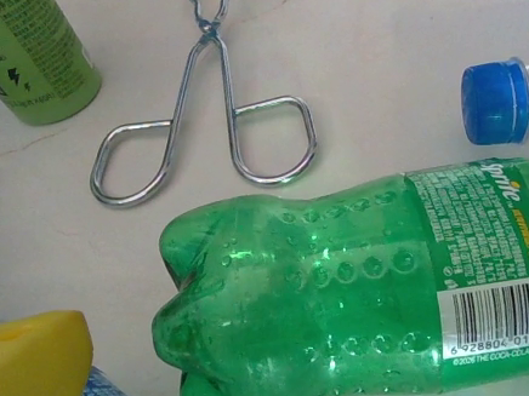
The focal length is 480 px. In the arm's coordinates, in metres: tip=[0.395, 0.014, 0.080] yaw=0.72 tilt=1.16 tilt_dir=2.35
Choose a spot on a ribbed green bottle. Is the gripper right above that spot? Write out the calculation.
Ribbed green bottle: pixel (333, 294)
Spot straight below the gripper: (335, 370)
Offset right in the picture ~ 0.001 m
Offset up in the picture ~ 0.013 m
Picture right, in the arm's axes = (cos(yaw), sin(yaw)) = (cos(0.72), sin(0.72)) = (0.752, 0.659)
Picture up, in the arm's axes = (-sin(yaw), cos(yaw)) = (-0.659, 0.752)
Move = offset right * picture right + offset up * picture up = 0.001 * (0.752, 0.659) + 0.013 * (-0.659, 0.752) = (-0.008, 0.010) m
Goal = tip + move = (0.395, 0.014) + (-0.008, 0.010) = (0.387, 0.024) m
Distance to move = sqrt((-0.008)**2 + 0.010**2) = 0.013 m
Lined up (within 0.02 m)? 0.013 < 0.02, so yes
